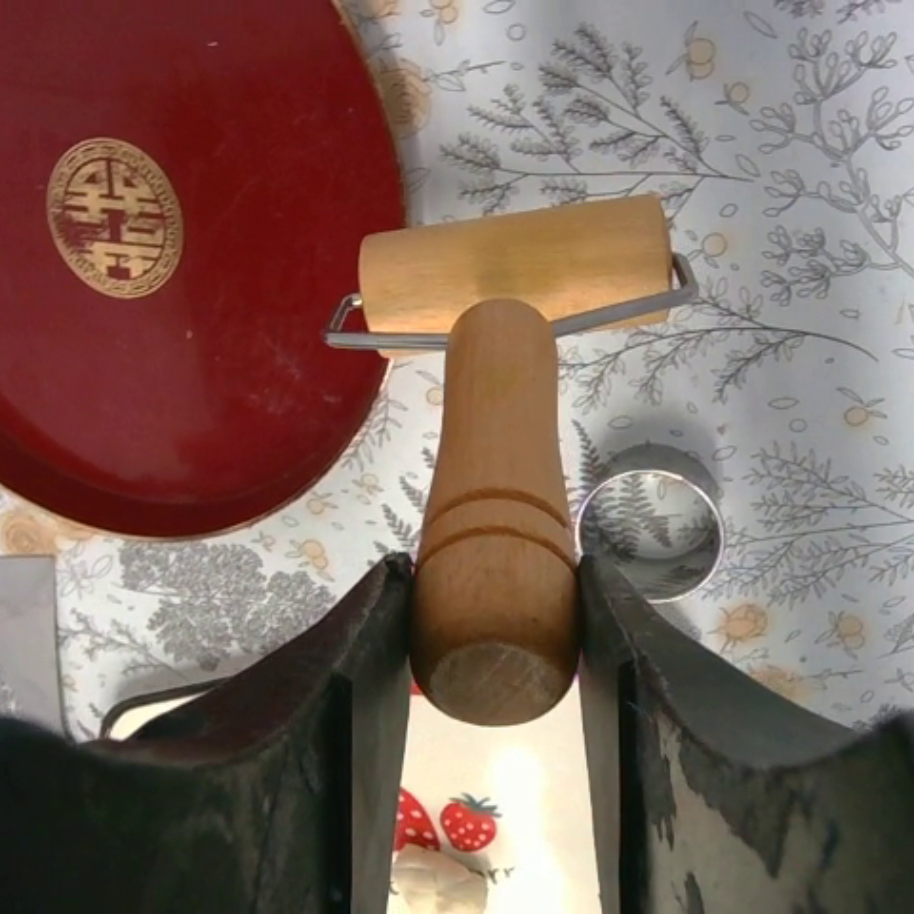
Could you figure out which of the roller at pixel (x=442, y=271) and the wooden handle at pixel (x=494, y=589) is farther away?

the roller

Teleop here, how wide is the wooden handle at pixel (x=494, y=589) so I can set the jaws? I need it in centimetres.

2.5 cm

